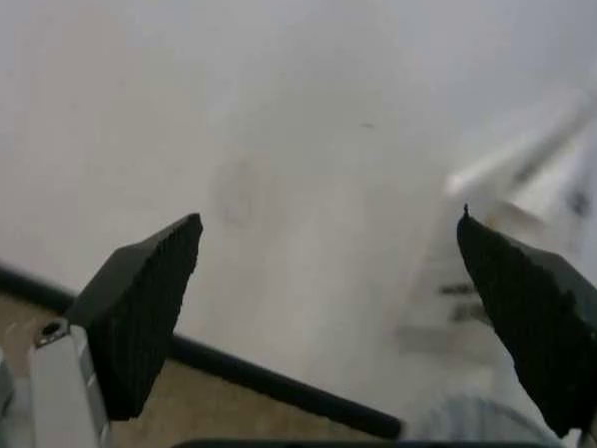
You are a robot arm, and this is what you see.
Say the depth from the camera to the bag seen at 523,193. Approximately 412 mm
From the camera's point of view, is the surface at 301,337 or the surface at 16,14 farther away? The surface at 301,337
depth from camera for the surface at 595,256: Approximately 479 mm
